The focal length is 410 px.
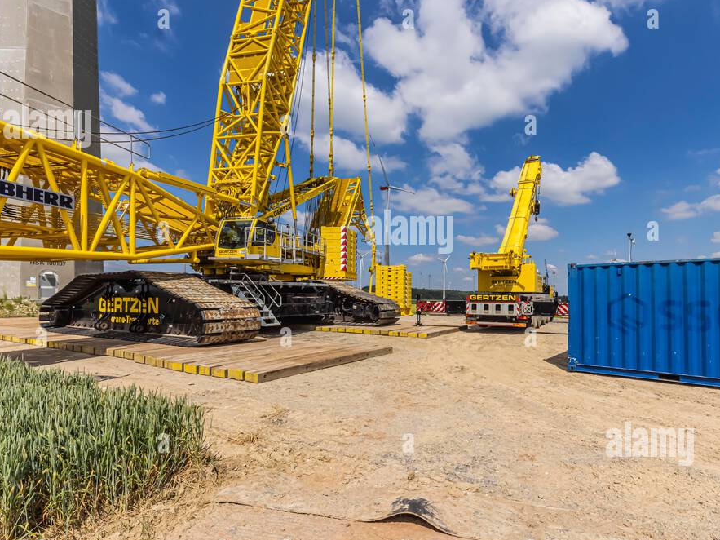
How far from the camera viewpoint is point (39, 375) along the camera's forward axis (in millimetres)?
5857

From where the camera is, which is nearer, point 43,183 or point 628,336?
point 628,336

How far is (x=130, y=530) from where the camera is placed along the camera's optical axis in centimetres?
298

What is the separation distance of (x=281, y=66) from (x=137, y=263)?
11229 millimetres

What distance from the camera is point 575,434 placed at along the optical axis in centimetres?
481

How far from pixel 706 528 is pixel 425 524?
2.07 m

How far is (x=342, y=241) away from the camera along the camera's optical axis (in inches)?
761

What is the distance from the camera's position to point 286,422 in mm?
5413

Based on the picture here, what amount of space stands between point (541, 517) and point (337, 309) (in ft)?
48.7

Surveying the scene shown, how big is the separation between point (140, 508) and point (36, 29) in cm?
3273

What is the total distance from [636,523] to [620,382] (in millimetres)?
5797

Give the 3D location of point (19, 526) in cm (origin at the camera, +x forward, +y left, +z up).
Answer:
(285, 210, -162)

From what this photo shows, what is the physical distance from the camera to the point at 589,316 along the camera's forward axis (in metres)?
8.80

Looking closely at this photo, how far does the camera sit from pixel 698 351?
23.7ft

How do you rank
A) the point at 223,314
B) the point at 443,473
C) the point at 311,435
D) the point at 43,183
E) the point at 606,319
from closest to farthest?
the point at 443,473, the point at 311,435, the point at 606,319, the point at 223,314, the point at 43,183

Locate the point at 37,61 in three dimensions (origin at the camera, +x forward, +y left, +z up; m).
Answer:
(26.43, 18.55, 12.15)

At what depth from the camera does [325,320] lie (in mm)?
17604

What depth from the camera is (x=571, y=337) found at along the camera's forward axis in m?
8.85

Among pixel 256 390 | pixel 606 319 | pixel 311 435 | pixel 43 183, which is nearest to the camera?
pixel 311 435

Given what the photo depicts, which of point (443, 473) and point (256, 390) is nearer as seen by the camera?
point (443, 473)

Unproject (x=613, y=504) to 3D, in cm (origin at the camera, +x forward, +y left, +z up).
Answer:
(312, -211, -194)

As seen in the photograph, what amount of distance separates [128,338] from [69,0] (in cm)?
2572
